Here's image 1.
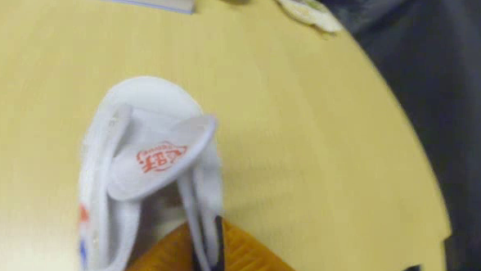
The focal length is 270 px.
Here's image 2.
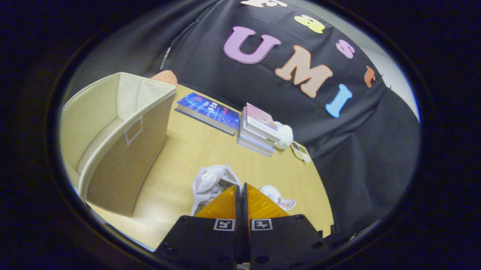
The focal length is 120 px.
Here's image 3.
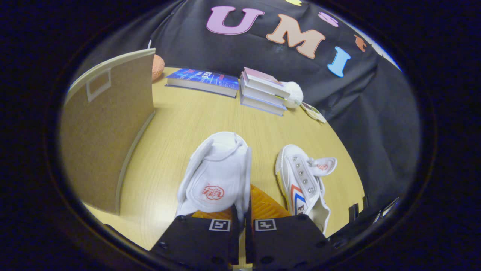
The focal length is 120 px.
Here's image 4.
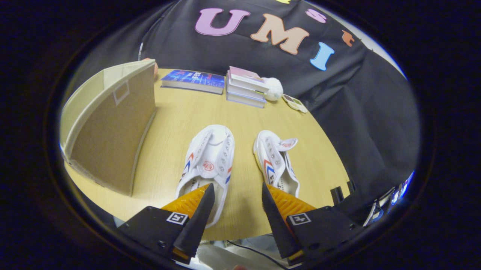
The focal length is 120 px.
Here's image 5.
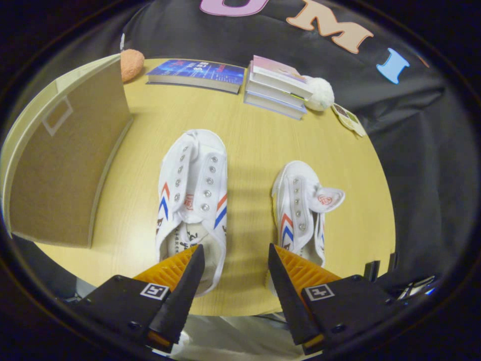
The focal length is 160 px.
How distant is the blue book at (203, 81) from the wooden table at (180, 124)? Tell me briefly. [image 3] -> Close to 21 cm.
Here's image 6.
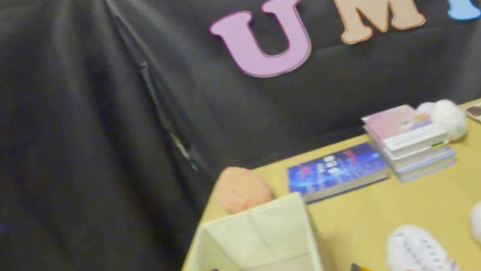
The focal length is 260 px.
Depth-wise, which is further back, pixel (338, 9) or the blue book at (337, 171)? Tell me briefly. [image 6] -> The more distant is pixel (338, 9).
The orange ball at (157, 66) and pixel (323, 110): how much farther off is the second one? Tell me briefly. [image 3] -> My estimate is 50 cm.
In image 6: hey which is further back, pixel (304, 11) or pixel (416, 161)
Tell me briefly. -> Pixel (304, 11), by depth.
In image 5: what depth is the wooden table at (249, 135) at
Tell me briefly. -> It's roughly 31 cm from the lens.
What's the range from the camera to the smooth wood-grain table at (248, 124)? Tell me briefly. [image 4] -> Maybe 39 cm.
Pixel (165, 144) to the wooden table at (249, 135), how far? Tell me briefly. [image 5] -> approx 16 cm
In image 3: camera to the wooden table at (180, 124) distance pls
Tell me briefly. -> Roughly 24 cm from the viewpoint.
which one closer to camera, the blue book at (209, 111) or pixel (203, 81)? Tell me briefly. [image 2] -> The blue book at (209, 111) is closer.
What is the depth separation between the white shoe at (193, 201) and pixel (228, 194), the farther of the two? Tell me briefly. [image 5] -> Pixel (228, 194) sits 8 cm further back.
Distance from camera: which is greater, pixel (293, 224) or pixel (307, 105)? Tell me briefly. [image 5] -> Pixel (307, 105) is the more distant one.
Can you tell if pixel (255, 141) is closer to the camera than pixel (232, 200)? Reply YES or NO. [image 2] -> NO
